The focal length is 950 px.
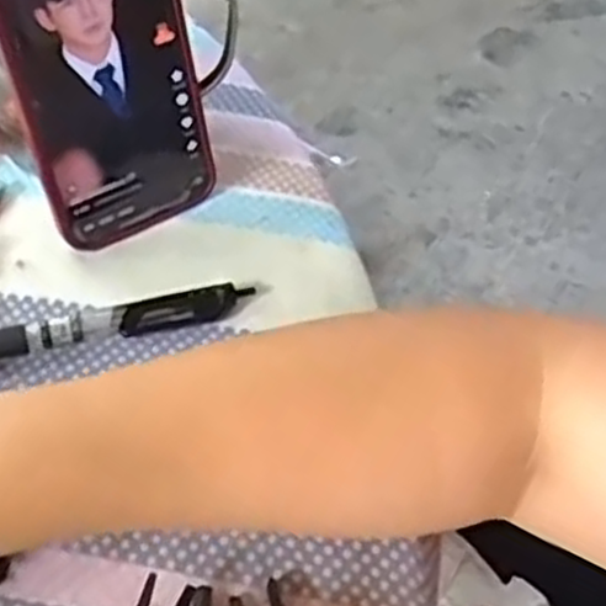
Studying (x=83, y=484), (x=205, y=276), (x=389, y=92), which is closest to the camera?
(x=83, y=484)

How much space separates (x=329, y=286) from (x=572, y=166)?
1.42 metres

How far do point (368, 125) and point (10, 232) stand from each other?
1.42m

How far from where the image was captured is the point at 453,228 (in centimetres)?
157.6

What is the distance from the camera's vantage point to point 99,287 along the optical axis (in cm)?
41.6

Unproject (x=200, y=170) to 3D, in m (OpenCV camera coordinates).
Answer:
(-0.048, -0.062, 0.441)

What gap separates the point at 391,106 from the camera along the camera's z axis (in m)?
1.83

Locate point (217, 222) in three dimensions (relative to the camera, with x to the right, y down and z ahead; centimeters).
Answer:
(-4.0, -3.8, 44.2)

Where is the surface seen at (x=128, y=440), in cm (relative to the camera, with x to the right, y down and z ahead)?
(-5.2, 4.1, 29.4)

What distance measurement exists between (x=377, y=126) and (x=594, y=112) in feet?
1.40

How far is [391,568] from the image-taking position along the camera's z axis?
13.23 inches

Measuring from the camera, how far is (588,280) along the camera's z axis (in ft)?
5.02

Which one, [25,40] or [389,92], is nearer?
[25,40]

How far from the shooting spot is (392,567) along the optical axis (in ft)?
1.10

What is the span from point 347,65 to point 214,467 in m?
1.74

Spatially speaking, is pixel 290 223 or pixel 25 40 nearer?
pixel 25 40

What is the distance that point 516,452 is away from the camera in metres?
0.32

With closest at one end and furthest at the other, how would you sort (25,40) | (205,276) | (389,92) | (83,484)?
(83,484)
(25,40)
(205,276)
(389,92)

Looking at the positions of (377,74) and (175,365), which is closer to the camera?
(175,365)

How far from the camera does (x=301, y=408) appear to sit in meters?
0.30

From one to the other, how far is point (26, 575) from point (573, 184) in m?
1.49

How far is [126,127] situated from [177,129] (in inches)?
1.02

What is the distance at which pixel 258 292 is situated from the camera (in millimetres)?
411
